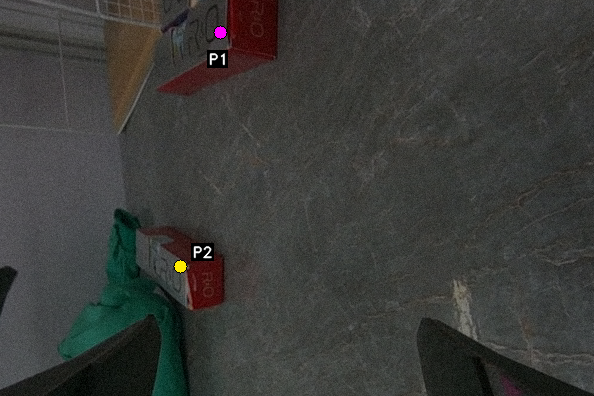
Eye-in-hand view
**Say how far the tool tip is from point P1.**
About 0.270 metres.

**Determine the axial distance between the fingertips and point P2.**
Estimated 0.211 metres.

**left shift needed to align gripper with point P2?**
yes

